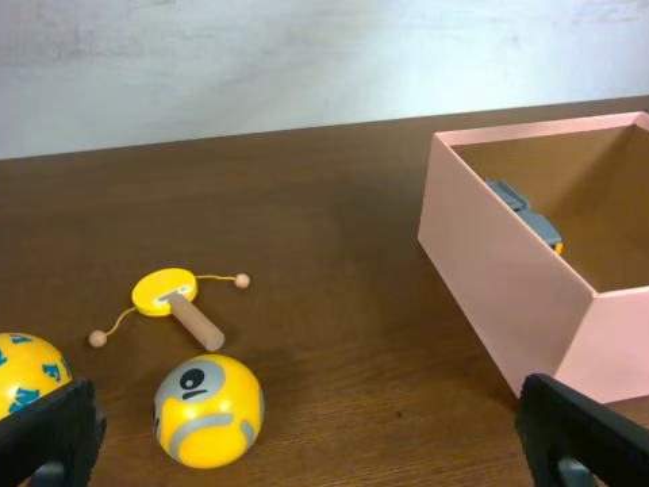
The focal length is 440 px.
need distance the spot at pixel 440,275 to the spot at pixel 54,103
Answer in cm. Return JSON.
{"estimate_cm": 50}

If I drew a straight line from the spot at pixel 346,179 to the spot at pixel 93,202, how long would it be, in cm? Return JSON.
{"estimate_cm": 28}

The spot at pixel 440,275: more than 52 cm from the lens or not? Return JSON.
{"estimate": false}

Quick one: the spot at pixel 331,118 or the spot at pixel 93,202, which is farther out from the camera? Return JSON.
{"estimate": "spot at pixel 331,118"}

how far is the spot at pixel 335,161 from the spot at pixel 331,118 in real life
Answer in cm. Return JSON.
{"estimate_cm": 12}

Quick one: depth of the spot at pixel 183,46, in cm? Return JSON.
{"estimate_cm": 52}

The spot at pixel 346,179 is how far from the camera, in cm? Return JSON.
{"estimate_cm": 50}

